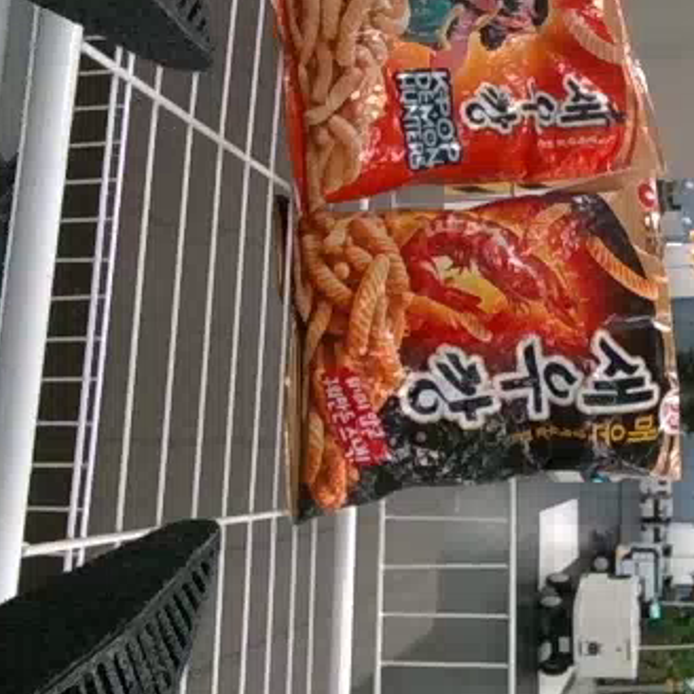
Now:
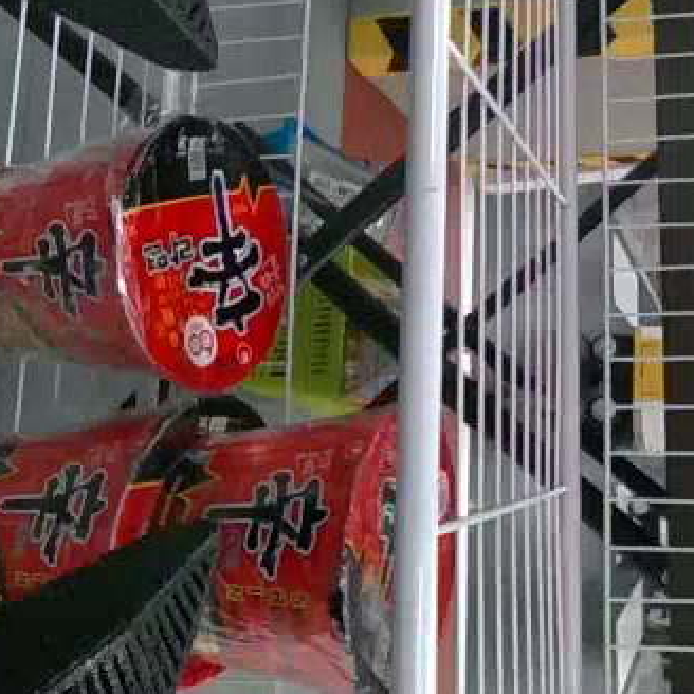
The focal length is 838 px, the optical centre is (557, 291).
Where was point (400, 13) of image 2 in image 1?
hidden
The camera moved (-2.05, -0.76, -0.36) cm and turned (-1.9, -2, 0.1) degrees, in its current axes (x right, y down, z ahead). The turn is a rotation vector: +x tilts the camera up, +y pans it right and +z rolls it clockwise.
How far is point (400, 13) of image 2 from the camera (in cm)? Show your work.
Match in image 1: hidden, so can't triangulate
Estimated depth ≈ 174.4 cm
